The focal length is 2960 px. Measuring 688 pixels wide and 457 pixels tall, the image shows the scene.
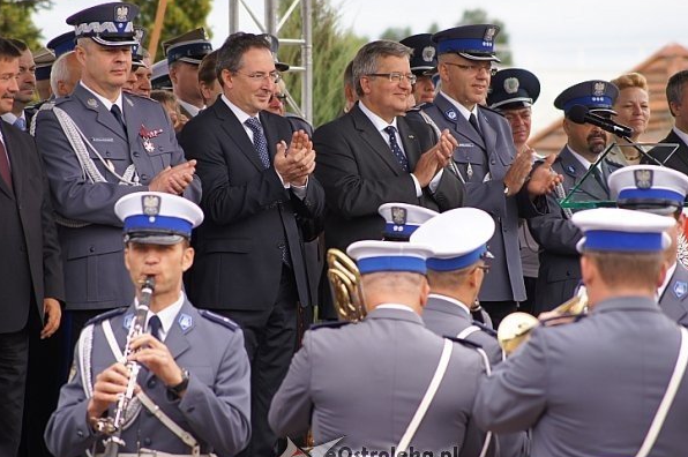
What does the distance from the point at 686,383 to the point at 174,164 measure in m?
6.18

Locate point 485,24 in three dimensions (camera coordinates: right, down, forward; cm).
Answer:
(83, -120, 1740)

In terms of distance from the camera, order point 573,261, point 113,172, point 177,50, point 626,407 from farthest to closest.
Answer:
point 177,50 > point 573,261 > point 113,172 > point 626,407

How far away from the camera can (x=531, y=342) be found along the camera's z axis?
9124 millimetres

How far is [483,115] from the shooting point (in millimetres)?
17246

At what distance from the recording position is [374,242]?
32.7 feet

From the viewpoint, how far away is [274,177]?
48.3 feet

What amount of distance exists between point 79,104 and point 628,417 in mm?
6114

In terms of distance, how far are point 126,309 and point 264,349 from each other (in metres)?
4.46

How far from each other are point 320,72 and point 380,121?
18235mm

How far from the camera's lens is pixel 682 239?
14.2 m

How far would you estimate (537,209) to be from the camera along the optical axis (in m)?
16.5

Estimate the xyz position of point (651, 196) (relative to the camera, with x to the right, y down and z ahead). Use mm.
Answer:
(1183, -122, 11362)

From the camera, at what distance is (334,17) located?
34.4 meters

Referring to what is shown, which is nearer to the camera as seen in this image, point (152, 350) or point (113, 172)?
point (152, 350)

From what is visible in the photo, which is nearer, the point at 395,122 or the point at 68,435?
the point at 68,435

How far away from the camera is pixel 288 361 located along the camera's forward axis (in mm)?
15425

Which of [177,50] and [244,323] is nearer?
[244,323]

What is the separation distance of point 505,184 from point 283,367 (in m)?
1.74

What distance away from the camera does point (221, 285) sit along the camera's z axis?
589 inches

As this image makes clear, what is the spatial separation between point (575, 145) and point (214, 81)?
2.31m

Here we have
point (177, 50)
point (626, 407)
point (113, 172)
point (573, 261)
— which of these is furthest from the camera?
point (177, 50)

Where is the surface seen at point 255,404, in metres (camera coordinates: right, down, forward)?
(-0.46, 0.91, 15.29)
